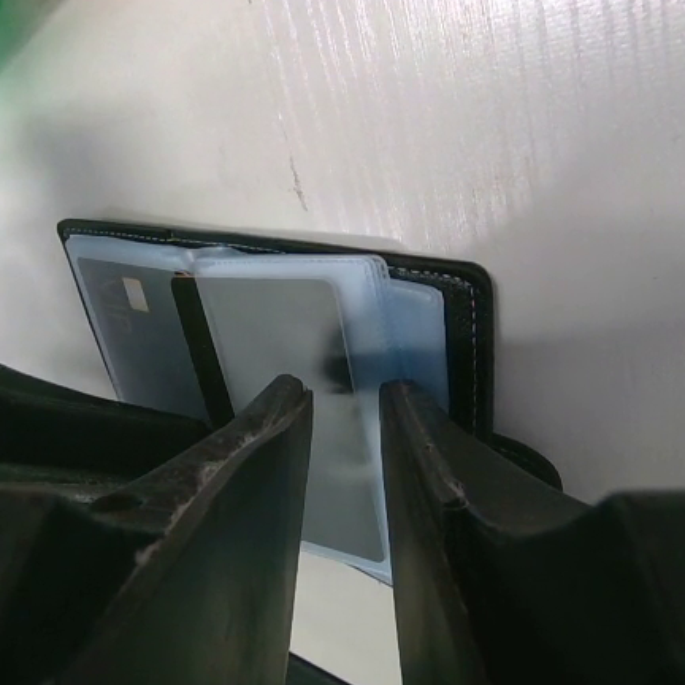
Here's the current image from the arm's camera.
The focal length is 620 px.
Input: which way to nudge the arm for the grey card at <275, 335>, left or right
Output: Left
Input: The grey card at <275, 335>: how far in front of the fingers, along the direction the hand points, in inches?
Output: 0.8 in
